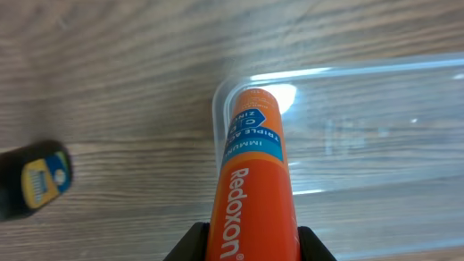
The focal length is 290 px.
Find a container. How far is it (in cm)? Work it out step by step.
Position in the image: (409, 128)
Edge pixels: (371, 61), (390, 254)
Size in pixels = sqrt((390 - 371)^2 + (254 - 61)^2) = 194 px
Real size: about 20.9 cm
Distance = focal length * real size / size in pixels = 290 * 20.9 / 194 = 31.2 cm
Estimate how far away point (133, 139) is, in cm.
27.2
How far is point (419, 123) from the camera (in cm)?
29.2
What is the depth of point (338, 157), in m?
0.292
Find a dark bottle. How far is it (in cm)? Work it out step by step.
Position in the image: (27, 176)
Edge pixels: (1, 154), (24, 217)
Size in pixels = sqrt((24 - 1)^2 + (217 - 154)^2) = 67 px
Real size: about 5.0 cm
Distance = focal length * real size / size in pixels = 290 * 5.0 / 67 = 21.6 cm
